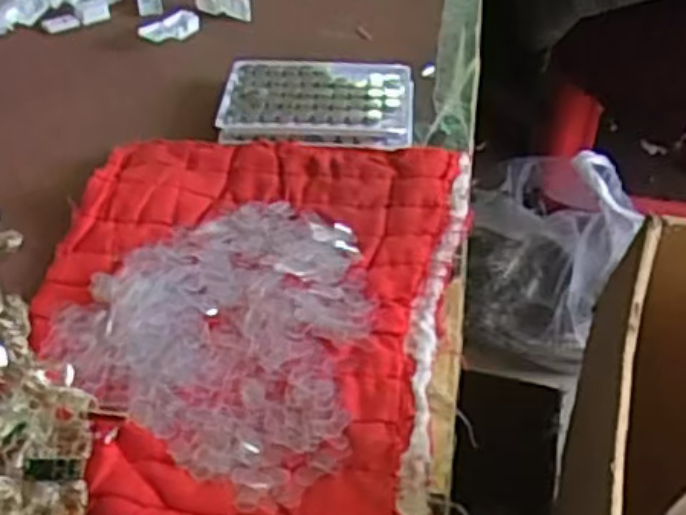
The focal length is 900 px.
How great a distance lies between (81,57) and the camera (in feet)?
2.378

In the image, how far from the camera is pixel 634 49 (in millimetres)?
1179

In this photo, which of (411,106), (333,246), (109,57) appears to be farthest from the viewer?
(109,57)

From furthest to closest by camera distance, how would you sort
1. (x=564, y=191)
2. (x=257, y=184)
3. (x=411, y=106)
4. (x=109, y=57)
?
(x=564, y=191), (x=109, y=57), (x=411, y=106), (x=257, y=184)

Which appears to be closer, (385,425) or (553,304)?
(385,425)

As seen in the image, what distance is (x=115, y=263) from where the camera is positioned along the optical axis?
0.502 metres

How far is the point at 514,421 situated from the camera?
101.0 centimetres

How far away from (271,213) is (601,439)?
486mm

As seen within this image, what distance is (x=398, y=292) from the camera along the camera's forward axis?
48.1cm

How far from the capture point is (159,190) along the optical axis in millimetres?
544

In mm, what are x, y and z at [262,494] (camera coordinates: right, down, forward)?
(-34, 101, 385)

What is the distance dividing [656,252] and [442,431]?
0.536 metres

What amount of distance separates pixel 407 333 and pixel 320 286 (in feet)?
0.184

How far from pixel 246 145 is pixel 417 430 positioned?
0.833 feet

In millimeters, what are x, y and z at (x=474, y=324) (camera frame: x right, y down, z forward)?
(207, 106, 1420)

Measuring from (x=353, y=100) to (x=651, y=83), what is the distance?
771mm

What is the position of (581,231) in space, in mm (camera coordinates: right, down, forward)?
(369, -40, 1392)

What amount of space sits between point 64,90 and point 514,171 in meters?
0.981

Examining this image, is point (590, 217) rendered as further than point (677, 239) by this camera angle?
Yes

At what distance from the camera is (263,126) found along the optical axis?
602 millimetres

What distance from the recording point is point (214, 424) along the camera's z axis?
41.4 centimetres

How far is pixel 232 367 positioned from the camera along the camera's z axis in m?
0.441

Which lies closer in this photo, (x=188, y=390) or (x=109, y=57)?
(x=188, y=390)
